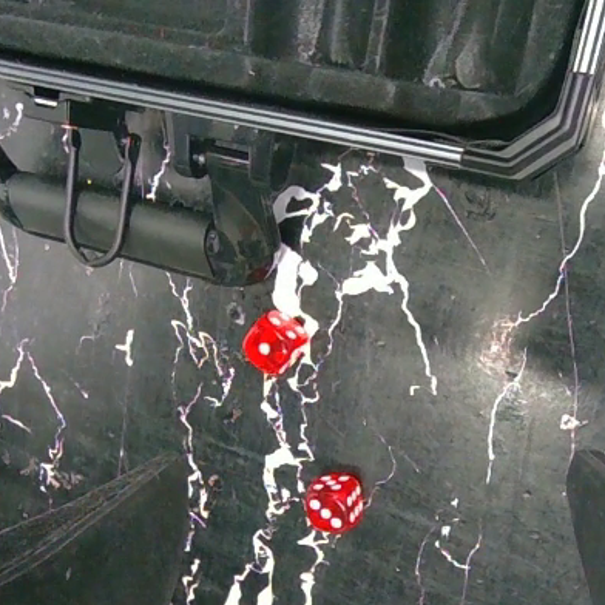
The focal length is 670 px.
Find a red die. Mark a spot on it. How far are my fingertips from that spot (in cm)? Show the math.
Where the fingertips would meet: pixel (353, 457), depth: about 14.9 cm
Red die: pixel (335, 494), depth: about 25.3 cm
Forward = object depth - fingertip depth = 25.3 - 14.9 = 10.4 cm
Right of the fingertips: about -1.2 cm
Down from the fingertips: about 2.7 cm
Total distance = sqrt(forward^2 + right^2 + down^2) = sqrt(10.4^2 + (-1.2)^2 + 2.7^2) = 10.8 cm
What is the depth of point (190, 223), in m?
0.234
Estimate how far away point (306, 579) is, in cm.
29.0
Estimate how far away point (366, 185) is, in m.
0.232
